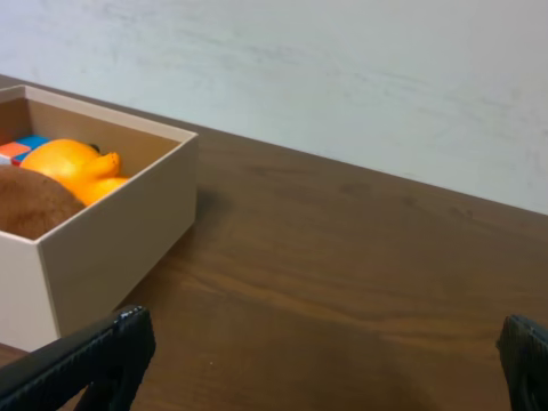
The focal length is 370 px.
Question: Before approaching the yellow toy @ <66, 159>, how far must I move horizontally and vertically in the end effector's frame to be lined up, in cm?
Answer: left 22.1 / down 2.5

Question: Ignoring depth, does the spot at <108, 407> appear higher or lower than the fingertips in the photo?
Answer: lower

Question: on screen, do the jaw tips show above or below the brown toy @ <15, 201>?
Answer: below

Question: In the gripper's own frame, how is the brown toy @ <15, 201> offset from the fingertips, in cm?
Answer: left 19.3 / down 2.3 / forward 13.6

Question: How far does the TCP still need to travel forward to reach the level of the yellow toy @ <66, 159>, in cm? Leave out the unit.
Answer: 22.8

